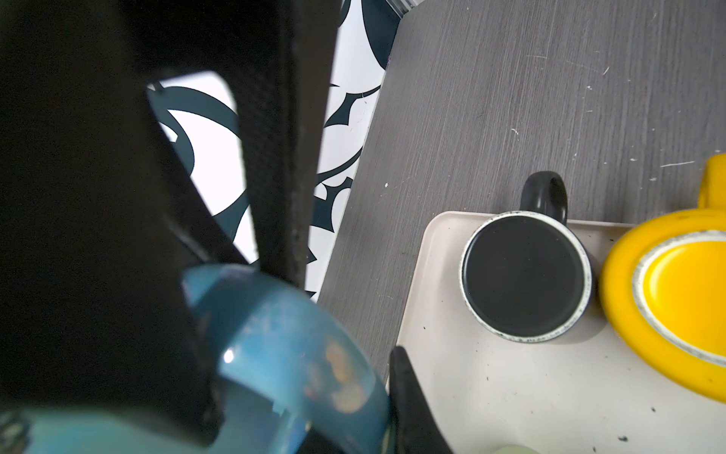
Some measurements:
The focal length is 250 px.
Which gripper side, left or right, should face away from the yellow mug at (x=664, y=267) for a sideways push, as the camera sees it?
left

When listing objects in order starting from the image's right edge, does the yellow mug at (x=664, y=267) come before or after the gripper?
before

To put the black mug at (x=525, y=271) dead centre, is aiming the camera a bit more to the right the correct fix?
yes

